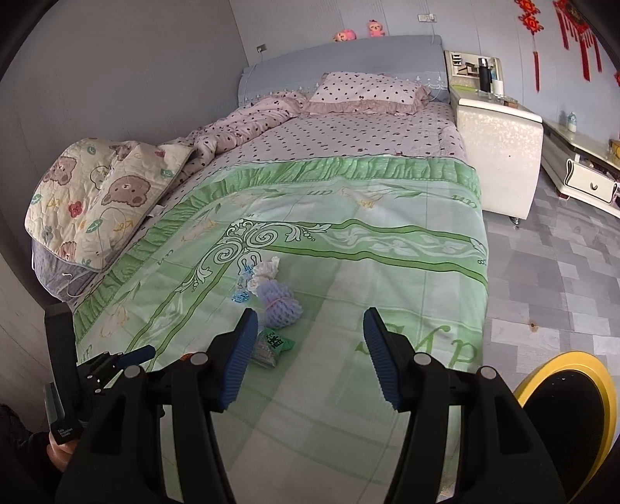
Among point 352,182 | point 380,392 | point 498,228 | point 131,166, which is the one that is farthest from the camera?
point 498,228

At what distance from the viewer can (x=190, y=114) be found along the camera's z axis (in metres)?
1.70

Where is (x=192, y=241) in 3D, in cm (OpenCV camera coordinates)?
(-32.0, -2.8, 58.4)

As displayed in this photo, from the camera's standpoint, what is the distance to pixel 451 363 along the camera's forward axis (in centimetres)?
22.4

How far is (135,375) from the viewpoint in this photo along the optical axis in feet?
0.20

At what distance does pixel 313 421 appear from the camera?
0.22m

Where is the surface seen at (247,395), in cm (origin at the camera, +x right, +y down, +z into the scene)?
(-8.2, 18.5, 25.8)

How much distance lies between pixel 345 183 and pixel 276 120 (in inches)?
46.12

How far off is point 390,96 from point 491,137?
679mm

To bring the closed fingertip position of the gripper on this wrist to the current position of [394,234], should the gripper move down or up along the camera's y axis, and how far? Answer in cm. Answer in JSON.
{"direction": "up", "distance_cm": 6.8}

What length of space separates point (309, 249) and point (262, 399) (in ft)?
0.91

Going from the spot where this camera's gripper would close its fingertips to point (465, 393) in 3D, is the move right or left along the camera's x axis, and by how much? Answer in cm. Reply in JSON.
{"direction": "right", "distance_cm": 5.4}

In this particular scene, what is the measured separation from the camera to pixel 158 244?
62.4cm

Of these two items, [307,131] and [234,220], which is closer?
[234,220]

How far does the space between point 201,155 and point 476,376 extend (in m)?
1.35

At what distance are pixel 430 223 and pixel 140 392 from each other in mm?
460

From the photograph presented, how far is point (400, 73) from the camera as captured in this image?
4.235ft

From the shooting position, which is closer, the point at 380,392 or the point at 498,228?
the point at 380,392

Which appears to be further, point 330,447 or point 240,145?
point 240,145

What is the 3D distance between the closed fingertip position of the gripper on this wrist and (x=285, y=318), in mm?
197

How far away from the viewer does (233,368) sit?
8.0 cm

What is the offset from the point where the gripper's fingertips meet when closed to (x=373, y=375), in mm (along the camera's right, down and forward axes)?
(72, 107, 115)

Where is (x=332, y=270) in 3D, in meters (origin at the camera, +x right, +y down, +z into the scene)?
(0.035, 0.030, 0.392)

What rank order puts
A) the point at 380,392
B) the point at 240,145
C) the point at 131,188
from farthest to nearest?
the point at 240,145, the point at 131,188, the point at 380,392

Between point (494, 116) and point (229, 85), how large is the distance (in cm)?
238.7

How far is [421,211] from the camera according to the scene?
436mm

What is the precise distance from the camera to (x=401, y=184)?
52.9 centimetres
